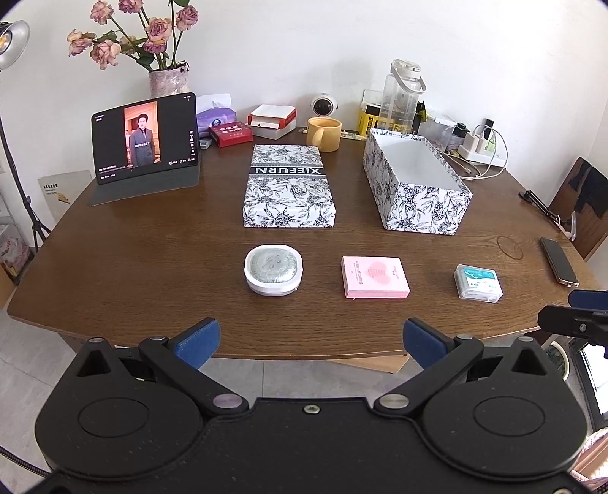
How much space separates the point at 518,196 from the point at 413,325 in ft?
2.786

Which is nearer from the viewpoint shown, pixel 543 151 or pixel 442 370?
pixel 442 370

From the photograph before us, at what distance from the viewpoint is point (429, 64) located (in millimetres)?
712

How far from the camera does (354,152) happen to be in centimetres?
74.2

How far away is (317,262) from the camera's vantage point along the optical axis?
43.3 cm

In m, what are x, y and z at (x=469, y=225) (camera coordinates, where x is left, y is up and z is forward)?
(-0.346, 0.054, 0.547)

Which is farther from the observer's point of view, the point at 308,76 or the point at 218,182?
the point at 308,76

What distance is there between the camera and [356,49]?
2.282 feet

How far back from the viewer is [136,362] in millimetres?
78

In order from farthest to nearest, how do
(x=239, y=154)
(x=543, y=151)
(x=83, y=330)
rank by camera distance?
(x=543, y=151), (x=239, y=154), (x=83, y=330)

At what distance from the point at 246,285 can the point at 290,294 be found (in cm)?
6.3

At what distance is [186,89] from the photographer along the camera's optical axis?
666 millimetres

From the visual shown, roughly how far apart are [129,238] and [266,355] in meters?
0.330

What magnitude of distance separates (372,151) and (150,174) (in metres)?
0.523

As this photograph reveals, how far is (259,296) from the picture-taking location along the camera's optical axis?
1.246ft

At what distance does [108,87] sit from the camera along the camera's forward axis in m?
0.670

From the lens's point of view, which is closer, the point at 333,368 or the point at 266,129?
the point at 266,129

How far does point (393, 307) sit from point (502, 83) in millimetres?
959

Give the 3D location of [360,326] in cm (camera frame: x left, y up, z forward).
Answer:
(-6.5, -9.9, 35.7)

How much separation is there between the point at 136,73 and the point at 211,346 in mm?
979

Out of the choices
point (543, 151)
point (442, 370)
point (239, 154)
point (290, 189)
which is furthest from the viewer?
point (543, 151)

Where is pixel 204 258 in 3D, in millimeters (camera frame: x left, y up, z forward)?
(164, -12, 422)

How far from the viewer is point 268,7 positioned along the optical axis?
591 millimetres
